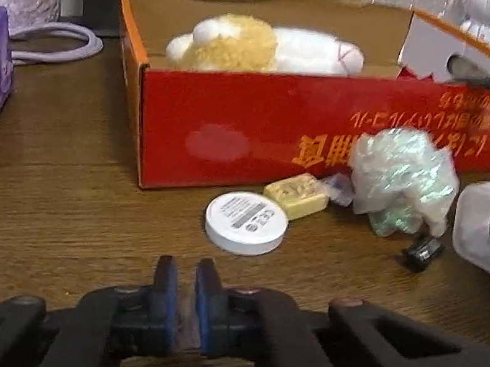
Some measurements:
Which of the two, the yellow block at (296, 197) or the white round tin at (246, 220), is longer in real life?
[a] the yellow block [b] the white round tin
[b]
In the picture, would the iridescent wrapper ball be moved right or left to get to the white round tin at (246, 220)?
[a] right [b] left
[b]
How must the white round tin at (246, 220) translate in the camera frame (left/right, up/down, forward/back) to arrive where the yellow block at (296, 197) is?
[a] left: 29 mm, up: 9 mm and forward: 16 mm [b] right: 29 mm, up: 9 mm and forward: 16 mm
[b]
